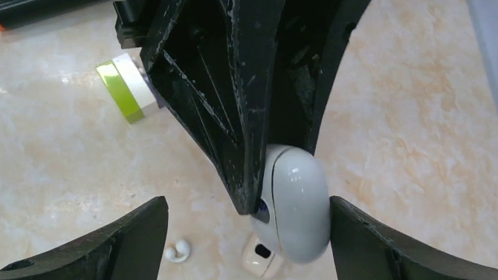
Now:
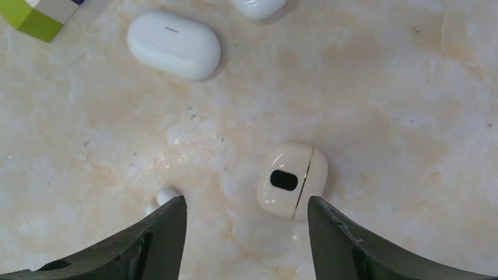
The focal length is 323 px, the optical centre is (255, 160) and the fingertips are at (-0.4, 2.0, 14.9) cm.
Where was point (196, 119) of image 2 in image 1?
[213, 200]
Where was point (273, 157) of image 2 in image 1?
[259, 236]
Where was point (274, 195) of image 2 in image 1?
[254, 259]
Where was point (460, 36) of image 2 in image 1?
[368, 191]
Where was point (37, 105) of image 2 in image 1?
[106, 161]
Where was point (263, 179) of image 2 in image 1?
[249, 247]
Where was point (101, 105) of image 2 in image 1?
[153, 173]
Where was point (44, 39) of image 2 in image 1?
[129, 121]
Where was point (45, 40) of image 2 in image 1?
[129, 121]
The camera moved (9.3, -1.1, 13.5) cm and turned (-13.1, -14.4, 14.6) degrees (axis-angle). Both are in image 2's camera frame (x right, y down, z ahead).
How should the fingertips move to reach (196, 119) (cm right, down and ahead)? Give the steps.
Match in image 1: (213, 200)
Lens distortion: small
Corrected for the turn = (213, 200) rotated by (13.1, 14.4, -14.6) degrees = (296, 125)
Parallax in x = 296 - 196 = 100 px
Pixels from centre = 296 - 255 = 41 px
Depth = (focal length * move right - pixels from centre * move ahead) / parallax = (323 * 9.3 - 41 * 13.5) / 100 = (3003.9 - 553.5) / 100 = 2450.4 / 100 = 24.5 cm
Right of the camera = (x - centre x) * depth / focal length = (196 - 255) * 24.5 / 323 = -4.5 cm
Down from the camera = (y - centre y) * depth / focal length = (119 - 160) * 24.5 / 323 = -3.1 cm
Offset = (right, down, depth) - fingertips = (-4.5, -3.1, 24.5) - (-0.4, 2.0, 14.9) = (-4.1, -5.1, 9.6) cm
Between the fingers? no
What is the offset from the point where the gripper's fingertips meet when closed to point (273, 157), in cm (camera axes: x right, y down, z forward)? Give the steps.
Match in image 1: (259, 236)
Lens distortion: small
Corrected for the turn = (259, 236) rotated by (13.1, 14.4, -14.6) degrees = (351, 149)
Parallax in x = 351 - 273 = 78 px
Pixels from centre = 351 - 255 = 96 px
Depth = (focal length * move right - pixels from centre * move ahead) / parallax = (323 * 9.3 - 96 * 13.5) / 78 = (3003.9 - 1296) / 78 = 1707.9 / 78 = 21.9 cm
Right of the camera = (x - centre x) * depth / focal length = (273 - 255) * 21.9 / 323 = 1.2 cm
Down from the camera = (y - centre y) * depth / focal length = (157 - 160) * 21.9 / 323 = -0.2 cm
Offset = (right, down, depth) - fingertips = (1.2, -0.2, 21.9) - (-0.4, 2.0, 14.9) = (1.6, -2.2, 7.0) cm
Between the fingers? no
